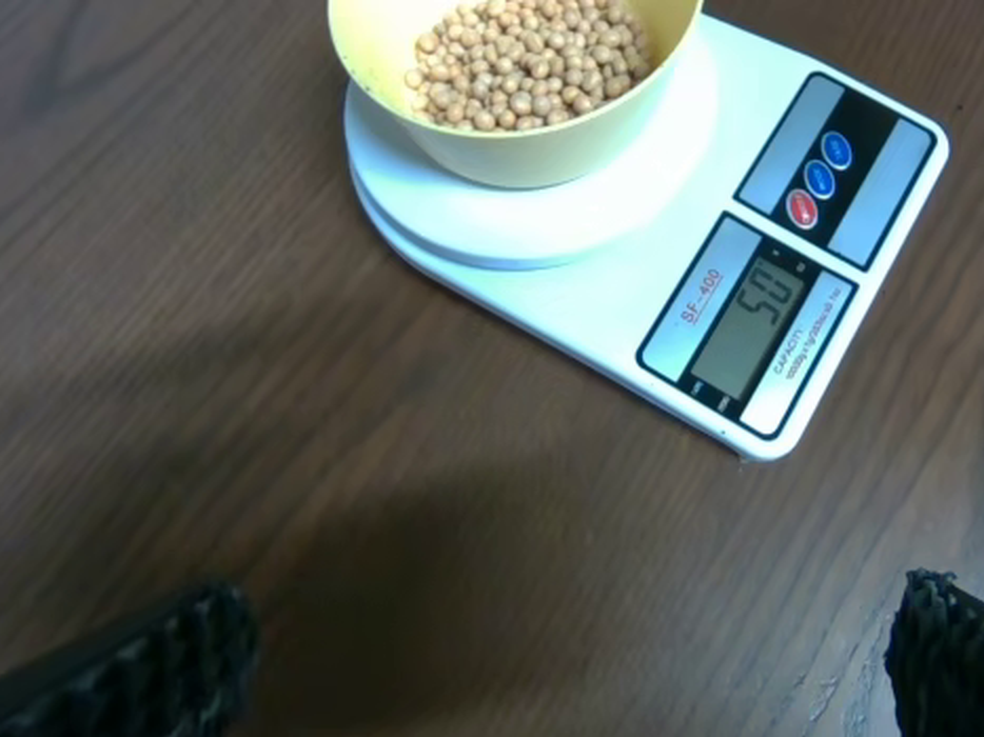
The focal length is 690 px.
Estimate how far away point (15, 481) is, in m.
0.26
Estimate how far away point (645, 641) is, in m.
0.23
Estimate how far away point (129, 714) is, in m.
0.07
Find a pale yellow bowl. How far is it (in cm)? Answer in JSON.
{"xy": [542, 156], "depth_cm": 21.3}
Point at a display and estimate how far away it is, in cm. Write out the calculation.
Pixel: (768, 295)
Opposite edges: (724, 313), (771, 341)
Size in pixels = sqrt((771 - 724)^2 + (341 - 313)^2) = 55 px
Physical size: about 1.9 cm
Distance from the camera = focal length * physical size / size in pixels = 690 * 1.9 / 55 = 23.8 cm
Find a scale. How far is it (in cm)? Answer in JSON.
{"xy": [692, 264], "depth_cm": 24.7}
